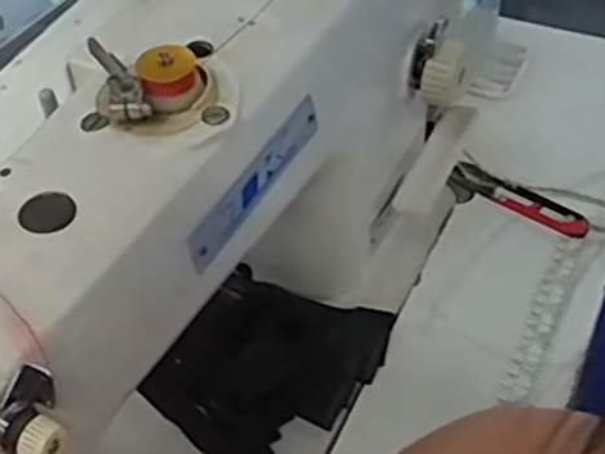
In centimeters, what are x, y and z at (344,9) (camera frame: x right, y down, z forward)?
(2.2, -11.5, 45.1)

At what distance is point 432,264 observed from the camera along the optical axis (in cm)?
58.9

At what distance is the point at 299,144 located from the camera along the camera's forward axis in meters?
0.403

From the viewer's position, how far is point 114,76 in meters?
0.345

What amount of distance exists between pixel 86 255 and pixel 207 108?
8.5 cm

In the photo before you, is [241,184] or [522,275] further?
[522,275]

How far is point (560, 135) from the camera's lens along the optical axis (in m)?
0.713

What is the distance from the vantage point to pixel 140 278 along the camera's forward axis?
0.325 meters

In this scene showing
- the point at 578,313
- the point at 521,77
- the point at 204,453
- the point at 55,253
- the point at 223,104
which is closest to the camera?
the point at 55,253

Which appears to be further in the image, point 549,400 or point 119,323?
point 549,400

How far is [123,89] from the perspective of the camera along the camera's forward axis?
1.119 feet

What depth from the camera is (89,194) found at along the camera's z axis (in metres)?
0.323

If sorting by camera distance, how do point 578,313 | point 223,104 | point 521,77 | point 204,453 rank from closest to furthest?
point 223,104 < point 204,453 < point 578,313 < point 521,77

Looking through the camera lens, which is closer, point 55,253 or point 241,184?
point 55,253

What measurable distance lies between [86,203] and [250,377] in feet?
0.702

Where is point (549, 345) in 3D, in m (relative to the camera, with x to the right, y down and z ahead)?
(0.155, 0.075, 0.541)

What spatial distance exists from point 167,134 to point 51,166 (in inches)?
1.88

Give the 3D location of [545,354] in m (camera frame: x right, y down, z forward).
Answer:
(0.151, 0.080, 0.537)

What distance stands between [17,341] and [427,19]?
13.02 inches

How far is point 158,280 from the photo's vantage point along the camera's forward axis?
333 millimetres

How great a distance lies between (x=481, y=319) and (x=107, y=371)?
0.298 m

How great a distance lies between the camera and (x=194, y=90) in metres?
0.358

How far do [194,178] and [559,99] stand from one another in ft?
1.489
